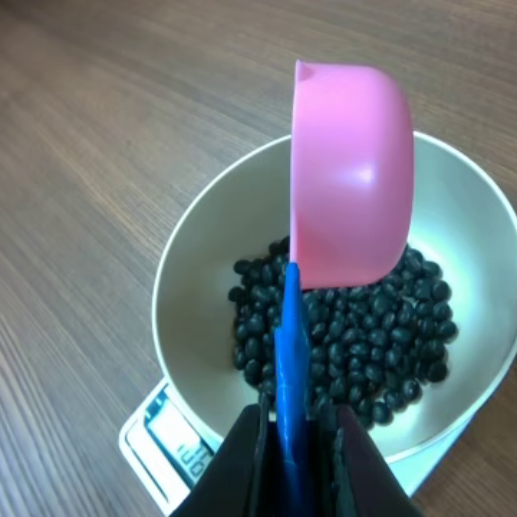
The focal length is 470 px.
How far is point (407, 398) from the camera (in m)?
0.228
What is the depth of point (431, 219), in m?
0.252
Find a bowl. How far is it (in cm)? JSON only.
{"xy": [467, 231], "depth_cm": 23.1}
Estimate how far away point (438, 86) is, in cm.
37.2
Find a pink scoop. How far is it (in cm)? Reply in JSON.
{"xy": [352, 158], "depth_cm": 12.3}
